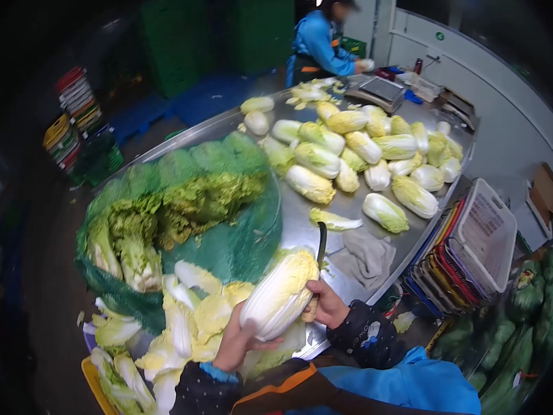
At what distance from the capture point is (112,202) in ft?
1.707

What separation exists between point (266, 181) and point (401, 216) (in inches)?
18.86

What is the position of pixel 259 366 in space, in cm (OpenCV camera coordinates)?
(-3.7, 37.3, 39.4)

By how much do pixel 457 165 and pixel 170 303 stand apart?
1.344m

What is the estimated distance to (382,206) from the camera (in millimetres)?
660

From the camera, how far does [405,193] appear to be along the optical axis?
70.4 cm

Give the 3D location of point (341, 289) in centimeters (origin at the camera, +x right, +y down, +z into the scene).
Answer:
(19.3, 24.5, 58.0)

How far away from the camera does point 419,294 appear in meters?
0.983

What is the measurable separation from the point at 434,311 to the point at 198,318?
1.273m

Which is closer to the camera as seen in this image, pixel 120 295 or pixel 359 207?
pixel 120 295

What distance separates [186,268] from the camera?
22.67 inches

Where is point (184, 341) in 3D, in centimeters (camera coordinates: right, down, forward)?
(-22.2, 33.0, 41.1)

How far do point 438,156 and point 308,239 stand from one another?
28.49 inches

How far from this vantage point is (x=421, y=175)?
719 mm

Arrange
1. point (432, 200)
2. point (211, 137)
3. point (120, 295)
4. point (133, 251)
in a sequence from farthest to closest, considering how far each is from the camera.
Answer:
point (211, 137), point (432, 200), point (133, 251), point (120, 295)

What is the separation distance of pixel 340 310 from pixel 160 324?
0.567 metres

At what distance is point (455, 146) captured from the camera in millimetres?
840

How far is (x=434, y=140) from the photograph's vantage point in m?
0.728

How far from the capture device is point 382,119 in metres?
0.764

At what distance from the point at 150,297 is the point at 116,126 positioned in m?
3.597

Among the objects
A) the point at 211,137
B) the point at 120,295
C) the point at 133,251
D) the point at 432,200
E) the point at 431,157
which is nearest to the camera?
the point at 120,295

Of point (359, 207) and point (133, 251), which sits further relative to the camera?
point (359, 207)

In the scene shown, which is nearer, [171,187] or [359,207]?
[171,187]
